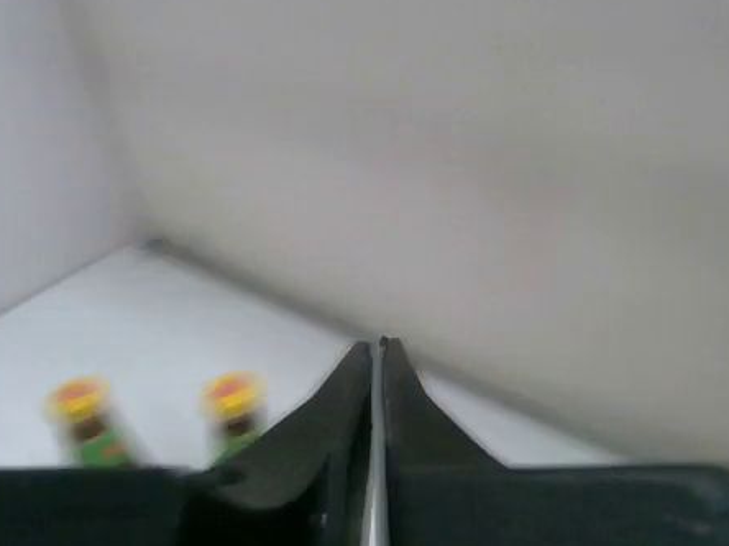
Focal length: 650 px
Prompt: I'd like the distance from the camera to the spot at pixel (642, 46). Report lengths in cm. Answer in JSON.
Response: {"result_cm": 43.3}

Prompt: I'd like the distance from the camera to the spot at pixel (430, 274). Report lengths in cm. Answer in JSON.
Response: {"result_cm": 65.6}

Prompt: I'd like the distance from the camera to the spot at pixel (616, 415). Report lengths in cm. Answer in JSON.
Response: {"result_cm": 60.4}

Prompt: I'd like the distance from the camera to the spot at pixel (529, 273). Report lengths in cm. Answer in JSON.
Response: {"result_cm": 58.4}

